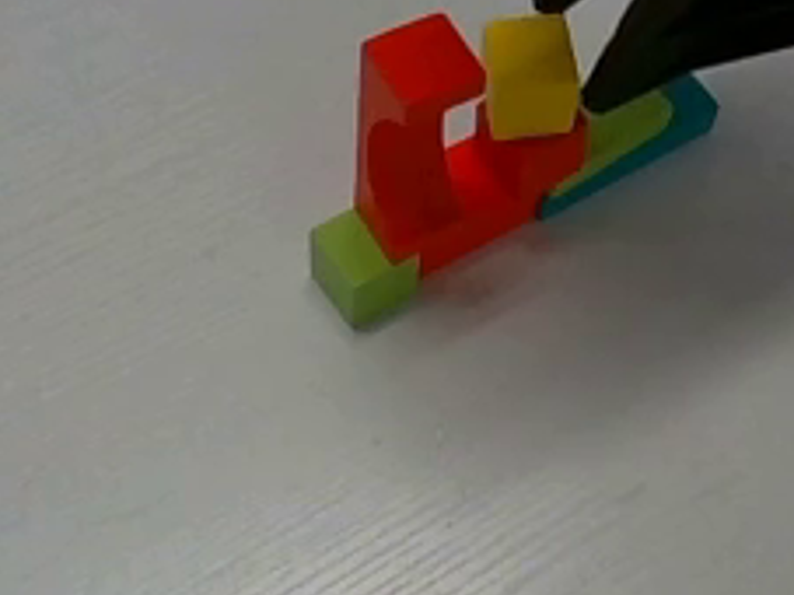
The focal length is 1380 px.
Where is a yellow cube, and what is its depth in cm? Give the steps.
Position in the image: (529, 47)
Endpoints: (528, 15), (535, 134)
Size in pixels = sqrt((535 - 528)^2 + (134 - 15)^2) = 119 px
Physical size: about 3.4 cm
Distance = focal length * physical size / size in pixels = 1380 * 3.4 / 119 = 39.4 cm
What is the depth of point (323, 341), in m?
0.435
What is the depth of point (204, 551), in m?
0.405
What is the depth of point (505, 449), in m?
0.425
